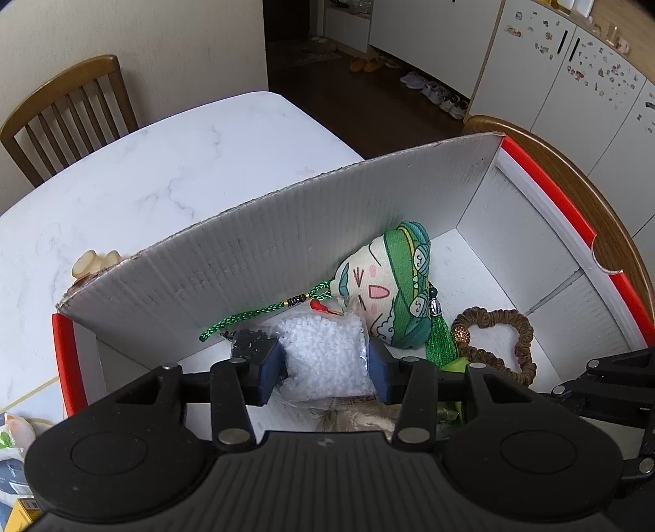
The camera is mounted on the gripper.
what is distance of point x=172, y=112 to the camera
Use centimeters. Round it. 92 centimeters
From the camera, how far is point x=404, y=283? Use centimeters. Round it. 18 centimeters
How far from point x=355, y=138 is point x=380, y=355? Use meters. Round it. 1.57 meters
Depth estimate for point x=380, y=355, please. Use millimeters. 119 millimeters
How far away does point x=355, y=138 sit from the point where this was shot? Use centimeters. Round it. 150 centimeters
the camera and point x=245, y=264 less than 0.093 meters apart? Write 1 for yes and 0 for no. 0
